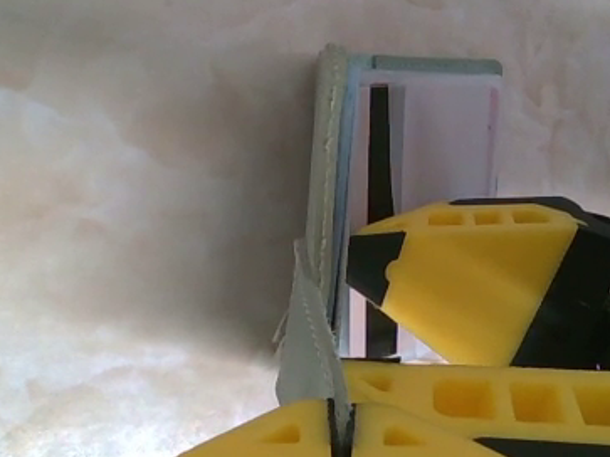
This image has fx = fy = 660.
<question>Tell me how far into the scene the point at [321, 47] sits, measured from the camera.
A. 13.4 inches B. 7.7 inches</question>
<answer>B</answer>
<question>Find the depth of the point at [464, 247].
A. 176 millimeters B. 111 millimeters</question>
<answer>A</answer>
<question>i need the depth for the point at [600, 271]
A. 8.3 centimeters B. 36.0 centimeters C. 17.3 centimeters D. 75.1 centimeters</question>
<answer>C</answer>
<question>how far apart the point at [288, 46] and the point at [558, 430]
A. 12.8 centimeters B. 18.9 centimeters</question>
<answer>A</answer>
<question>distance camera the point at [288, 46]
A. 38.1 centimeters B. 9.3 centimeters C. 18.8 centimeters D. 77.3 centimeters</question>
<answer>C</answer>
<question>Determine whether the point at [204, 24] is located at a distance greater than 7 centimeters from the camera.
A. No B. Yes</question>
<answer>B</answer>
